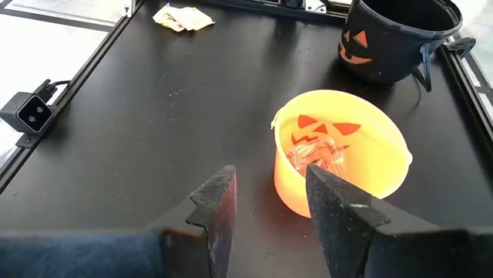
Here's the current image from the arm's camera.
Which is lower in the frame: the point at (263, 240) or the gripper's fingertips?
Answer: The point at (263, 240)
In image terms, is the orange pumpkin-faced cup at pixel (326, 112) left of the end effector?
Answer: No
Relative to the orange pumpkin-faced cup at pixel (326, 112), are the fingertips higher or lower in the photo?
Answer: Lower
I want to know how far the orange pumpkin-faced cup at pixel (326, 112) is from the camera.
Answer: 33.3cm
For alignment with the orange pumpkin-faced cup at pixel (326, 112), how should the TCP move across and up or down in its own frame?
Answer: Right 9.5cm, then down 3.0cm
